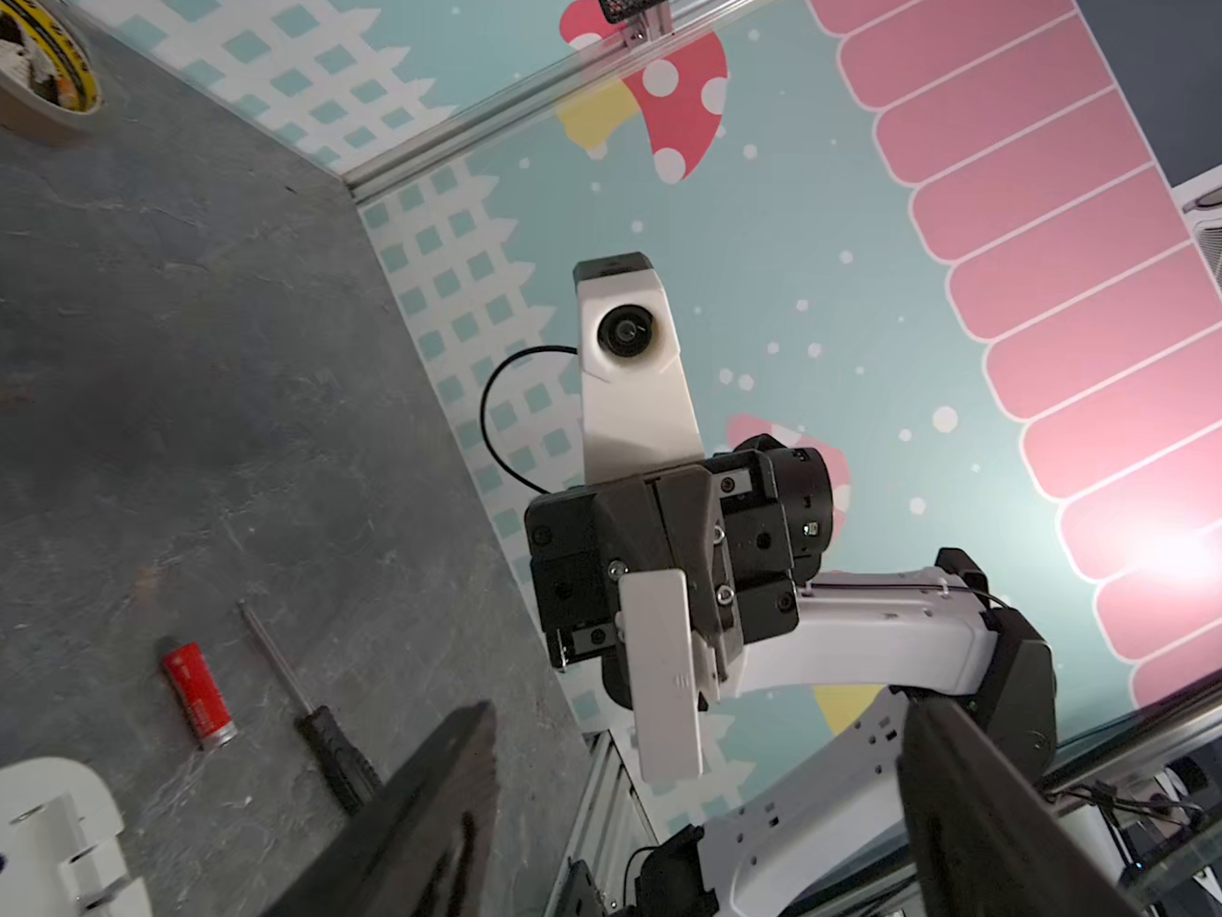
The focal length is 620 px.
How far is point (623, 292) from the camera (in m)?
0.22
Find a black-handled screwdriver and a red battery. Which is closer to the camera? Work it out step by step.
Black-handled screwdriver: at (354, 781), depth ≈ 35.3 cm
Red battery: at (188, 674), depth ≈ 29.2 cm
Depths: 29.2 < 35.3
Answer: red battery
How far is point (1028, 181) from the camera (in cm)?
78.6
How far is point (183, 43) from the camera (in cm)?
53.1
